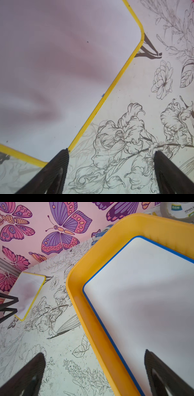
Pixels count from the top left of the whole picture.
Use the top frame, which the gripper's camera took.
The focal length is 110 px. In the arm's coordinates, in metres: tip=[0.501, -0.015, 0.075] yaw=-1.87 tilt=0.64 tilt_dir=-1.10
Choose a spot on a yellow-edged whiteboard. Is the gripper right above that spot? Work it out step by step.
Yellow-edged whiteboard: at (46, 67)
Spot straight below the gripper: (92, 134)
Offset right in the picture ~ -0.050 m
Offset up in the picture ~ 0.078 m
Picture right, in the arm's axes = (cos(yaw), sin(yaw)) = (cos(-1.87), sin(-1.87)) = (-0.295, -0.956)
Picture up, in the arm's axes = (-sin(yaw), cos(yaw)) = (0.956, -0.295)
Move = offset right * picture right + offset up * picture up = -0.050 * (-0.295, -0.956) + 0.078 * (0.956, -0.295) = (0.089, 0.025) m
New position = tip + move = (0.501, -0.015) + (0.089, 0.025) = (0.590, 0.010) m
Length of the move = sqrt(0.089**2 + 0.025**2) = 0.092 m
Lined up (within 0.02 m)? 0.092 >= 0.02, so no
